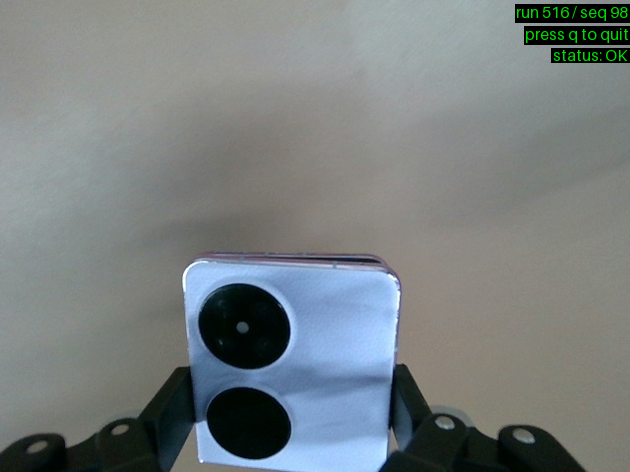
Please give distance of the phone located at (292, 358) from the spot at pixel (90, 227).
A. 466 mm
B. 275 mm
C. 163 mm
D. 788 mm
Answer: B
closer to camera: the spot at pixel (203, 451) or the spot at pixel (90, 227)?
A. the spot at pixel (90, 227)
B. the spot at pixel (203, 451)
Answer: B
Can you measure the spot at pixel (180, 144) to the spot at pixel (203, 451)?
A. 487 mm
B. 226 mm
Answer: B
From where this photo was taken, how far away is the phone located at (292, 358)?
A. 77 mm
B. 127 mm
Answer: B
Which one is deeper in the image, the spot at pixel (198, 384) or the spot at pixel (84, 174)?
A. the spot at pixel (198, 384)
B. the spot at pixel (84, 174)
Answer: B
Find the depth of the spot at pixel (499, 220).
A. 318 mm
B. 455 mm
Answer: A
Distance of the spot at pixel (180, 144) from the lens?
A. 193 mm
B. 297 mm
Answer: B
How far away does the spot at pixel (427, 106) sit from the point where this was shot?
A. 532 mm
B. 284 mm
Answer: B
